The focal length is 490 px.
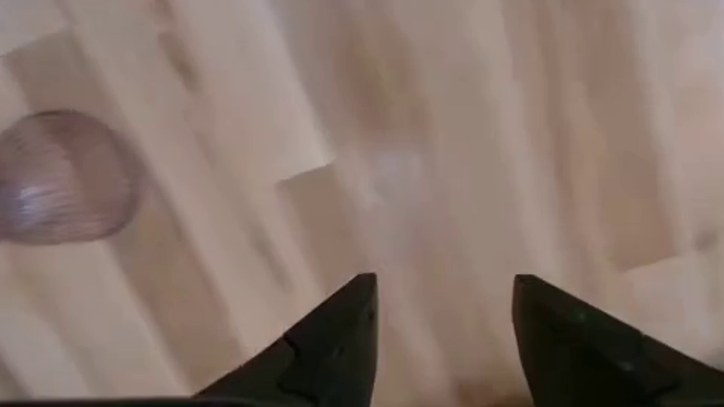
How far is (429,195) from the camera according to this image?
0.864 feet

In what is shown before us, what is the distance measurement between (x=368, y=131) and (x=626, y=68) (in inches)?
5.38

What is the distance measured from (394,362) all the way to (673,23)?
0.241 meters

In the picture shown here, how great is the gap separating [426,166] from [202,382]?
19.2cm

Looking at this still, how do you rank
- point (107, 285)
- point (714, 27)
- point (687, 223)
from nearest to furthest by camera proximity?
1. point (714, 27)
2. point (687, 223)
3. point (107, 285)

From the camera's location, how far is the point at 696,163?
0.822 ft

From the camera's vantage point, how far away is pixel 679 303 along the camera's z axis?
0.904ft

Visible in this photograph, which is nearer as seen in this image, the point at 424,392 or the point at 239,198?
the point at 239,198

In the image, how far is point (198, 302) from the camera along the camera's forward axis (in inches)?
11.45

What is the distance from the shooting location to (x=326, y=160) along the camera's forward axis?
10.28 inches

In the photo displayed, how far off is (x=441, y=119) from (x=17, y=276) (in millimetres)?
254

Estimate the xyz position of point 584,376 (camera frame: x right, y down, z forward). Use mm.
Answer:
(33, 26, 70)

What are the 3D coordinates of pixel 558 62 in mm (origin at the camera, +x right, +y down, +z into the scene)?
(100, -72, 240)

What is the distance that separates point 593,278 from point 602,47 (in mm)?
129

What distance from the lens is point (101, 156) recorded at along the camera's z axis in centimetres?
26.7

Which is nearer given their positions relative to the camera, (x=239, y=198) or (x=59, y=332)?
(x=239, y=198)

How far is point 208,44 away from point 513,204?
17.8cm

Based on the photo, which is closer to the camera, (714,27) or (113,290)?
(714,27)

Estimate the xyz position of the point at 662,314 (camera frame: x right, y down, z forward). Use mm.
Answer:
(183, 67, 278)

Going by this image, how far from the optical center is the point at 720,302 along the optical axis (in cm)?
27.4

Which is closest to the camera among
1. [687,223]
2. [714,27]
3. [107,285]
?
[714,27]

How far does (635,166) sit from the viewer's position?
0.253 m

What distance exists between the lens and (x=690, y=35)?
232 millimetres
